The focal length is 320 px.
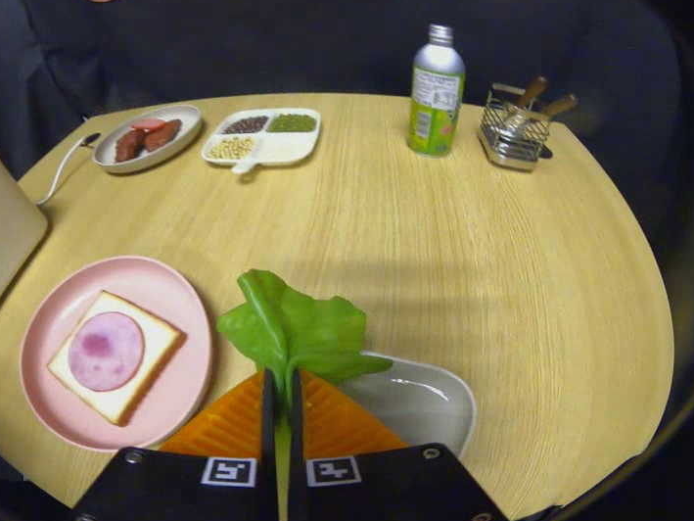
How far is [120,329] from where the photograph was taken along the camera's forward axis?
0.21 meters

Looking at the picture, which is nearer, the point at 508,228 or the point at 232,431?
the point at 232,431

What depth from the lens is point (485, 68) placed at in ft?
1.67

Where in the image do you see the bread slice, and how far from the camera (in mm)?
(158, 338), 209 mm

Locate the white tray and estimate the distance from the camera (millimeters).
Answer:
(432,402), 195 millimeters

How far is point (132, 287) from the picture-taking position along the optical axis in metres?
0.25

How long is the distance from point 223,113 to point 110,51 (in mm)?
590

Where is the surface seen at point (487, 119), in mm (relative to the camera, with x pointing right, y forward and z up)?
(204, 372, 211)

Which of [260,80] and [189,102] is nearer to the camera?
[189,102]

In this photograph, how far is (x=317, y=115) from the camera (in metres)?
0.44

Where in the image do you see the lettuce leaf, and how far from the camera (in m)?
(297, 330), 0.162 m

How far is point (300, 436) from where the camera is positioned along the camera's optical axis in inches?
3.49

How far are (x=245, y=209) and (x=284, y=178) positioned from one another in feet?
0.22

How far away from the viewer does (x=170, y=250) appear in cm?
29.6

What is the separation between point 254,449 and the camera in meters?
0.08

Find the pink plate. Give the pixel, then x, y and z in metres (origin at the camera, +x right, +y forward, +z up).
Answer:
[118, 352], at (-0.171, 0.193, -0.086)

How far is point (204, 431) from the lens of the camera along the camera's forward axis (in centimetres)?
8.5

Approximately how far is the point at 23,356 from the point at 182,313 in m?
0.17

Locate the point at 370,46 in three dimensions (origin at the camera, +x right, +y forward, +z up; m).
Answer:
(0.074, 0.514, 0.489)

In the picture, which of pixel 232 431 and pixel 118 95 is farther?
pixel 118 95

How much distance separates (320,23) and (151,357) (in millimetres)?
698
